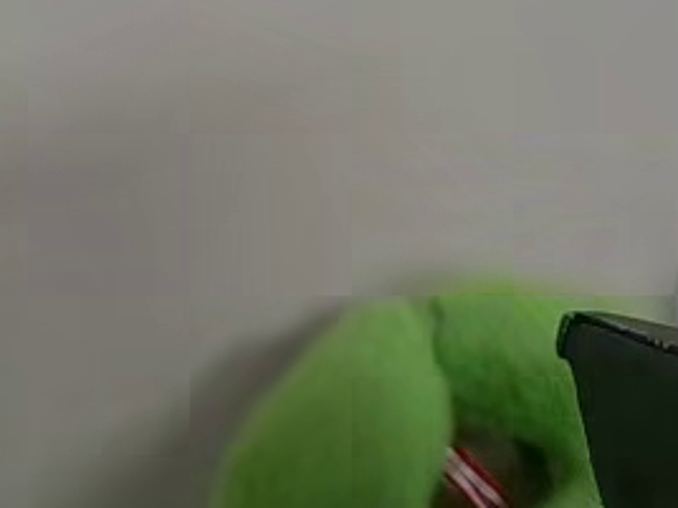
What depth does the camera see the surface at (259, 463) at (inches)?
4.7 in
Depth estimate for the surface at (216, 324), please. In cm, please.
14.1 cm
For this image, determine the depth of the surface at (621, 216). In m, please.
0.166 m
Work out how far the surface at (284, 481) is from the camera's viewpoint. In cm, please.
11.7 cm
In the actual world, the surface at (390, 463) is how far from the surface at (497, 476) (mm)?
21 mm
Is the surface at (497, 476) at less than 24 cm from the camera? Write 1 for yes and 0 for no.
1
